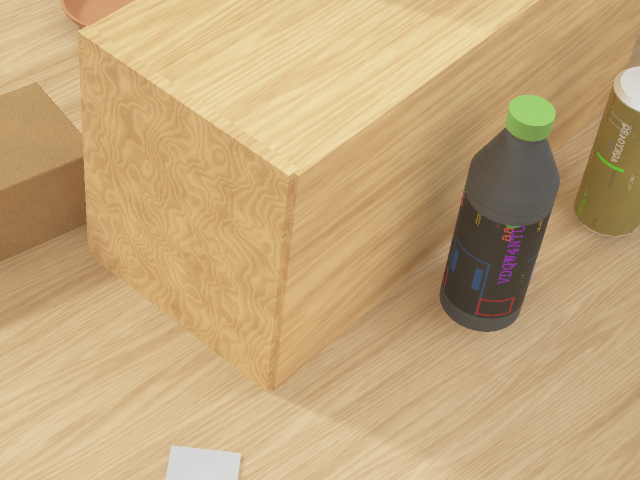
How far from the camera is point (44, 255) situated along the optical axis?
0.99 m

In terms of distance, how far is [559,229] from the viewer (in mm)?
1054

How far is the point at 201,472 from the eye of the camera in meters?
0.87

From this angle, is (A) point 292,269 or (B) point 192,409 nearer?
(A) point 292,269

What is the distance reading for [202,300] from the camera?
3.001 ft

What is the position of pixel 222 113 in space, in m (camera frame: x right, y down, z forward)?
(-0.058, -0.075, 0.804)

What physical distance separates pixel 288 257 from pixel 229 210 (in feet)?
0.15

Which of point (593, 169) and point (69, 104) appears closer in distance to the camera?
point (593, 169)

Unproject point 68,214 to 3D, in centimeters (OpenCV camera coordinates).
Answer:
(-18.4, -1.9, 99.1)

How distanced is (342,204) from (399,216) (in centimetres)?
9.4

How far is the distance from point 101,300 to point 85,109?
0.15 m

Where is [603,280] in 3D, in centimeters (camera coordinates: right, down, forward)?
(21.4, 3.1, 102.2)

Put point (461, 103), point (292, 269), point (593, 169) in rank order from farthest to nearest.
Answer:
1. point (593, 169)
2. point (461, 103)
3. point (292, 269)

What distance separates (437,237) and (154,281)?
8.46 inches

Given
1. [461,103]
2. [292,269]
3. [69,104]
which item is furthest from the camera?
[69,104]

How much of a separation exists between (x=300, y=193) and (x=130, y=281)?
228mm

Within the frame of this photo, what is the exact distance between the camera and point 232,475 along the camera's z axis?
0.87 metres

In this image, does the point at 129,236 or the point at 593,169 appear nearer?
the point at 129,236

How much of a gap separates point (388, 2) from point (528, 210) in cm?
16.5

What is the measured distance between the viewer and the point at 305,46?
85.4 centimetres

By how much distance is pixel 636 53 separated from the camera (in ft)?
3.99

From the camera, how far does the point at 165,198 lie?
2.878 ft

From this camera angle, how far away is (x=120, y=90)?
0.84m
